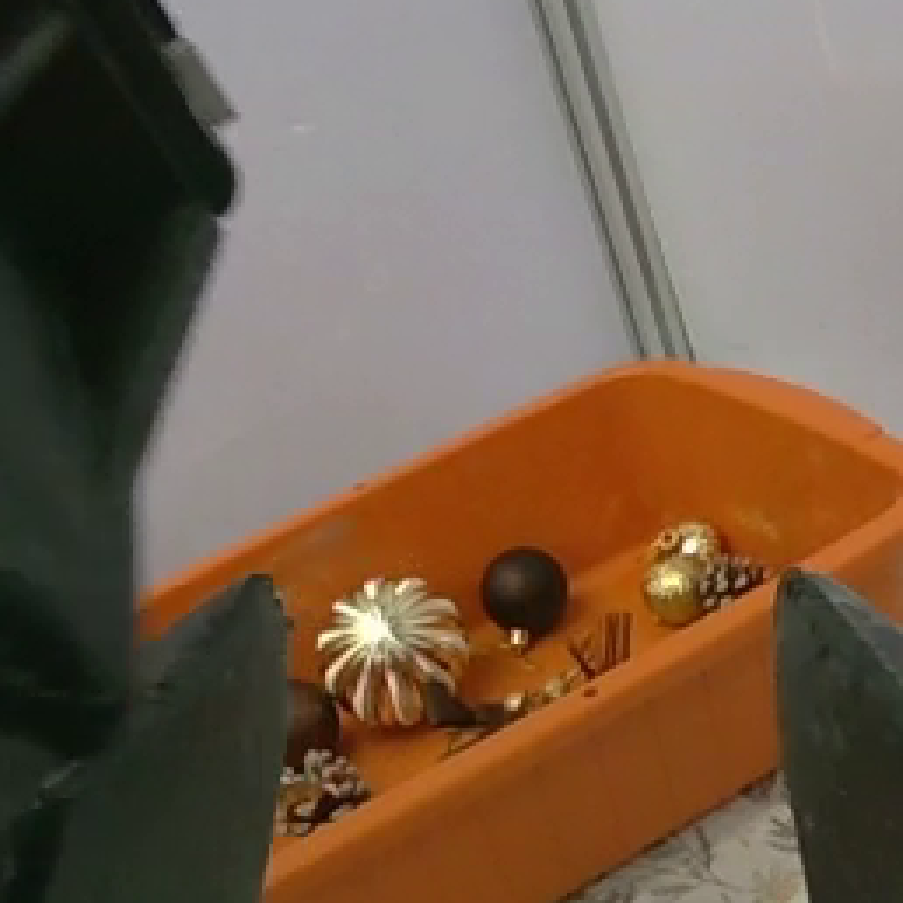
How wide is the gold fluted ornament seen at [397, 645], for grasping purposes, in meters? 0.071m
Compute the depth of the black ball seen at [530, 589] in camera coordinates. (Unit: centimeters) 72.6cm
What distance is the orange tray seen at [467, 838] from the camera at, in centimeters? 50.7cm
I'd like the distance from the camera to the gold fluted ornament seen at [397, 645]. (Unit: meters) 0.667m
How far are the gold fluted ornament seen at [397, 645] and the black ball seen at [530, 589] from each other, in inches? 3.5in
